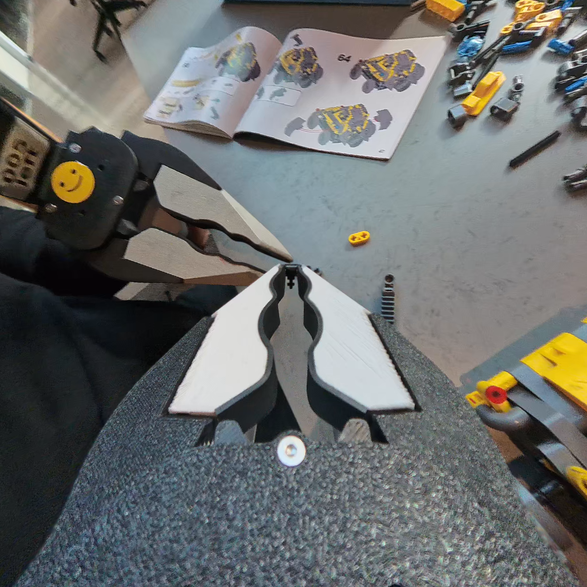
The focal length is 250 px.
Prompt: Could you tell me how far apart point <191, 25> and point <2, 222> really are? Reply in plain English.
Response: Best guess: 40.2 centimetres.

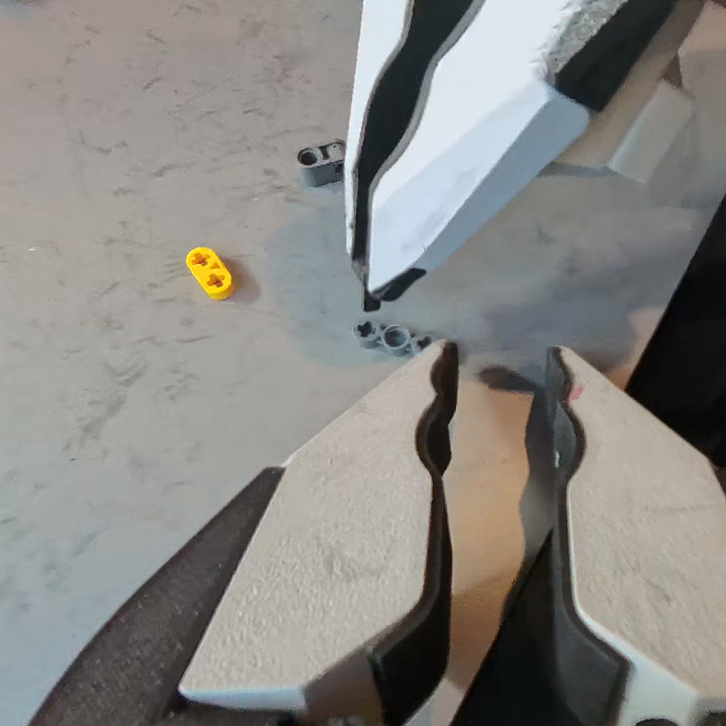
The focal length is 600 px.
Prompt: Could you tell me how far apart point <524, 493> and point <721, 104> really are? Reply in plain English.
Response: Best guess: 15.0 centimetres.

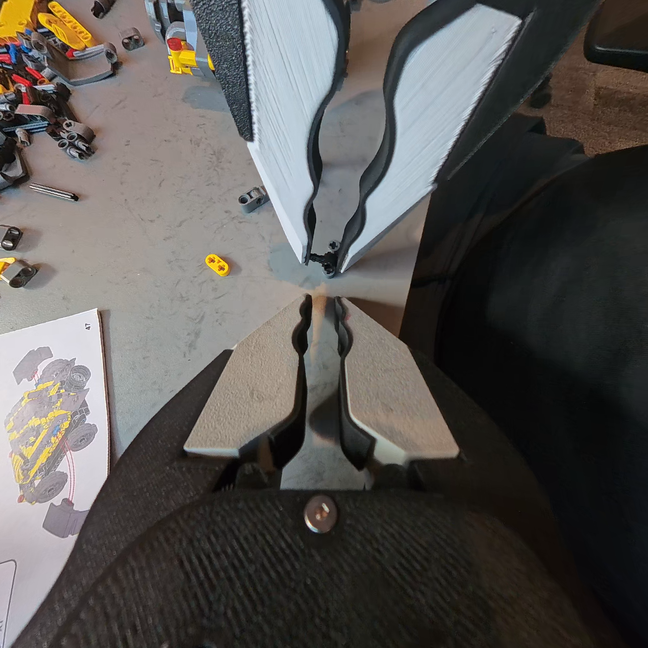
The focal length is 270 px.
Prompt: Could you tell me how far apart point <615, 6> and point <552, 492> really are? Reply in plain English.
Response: Best guess: 42.9 centimetres.

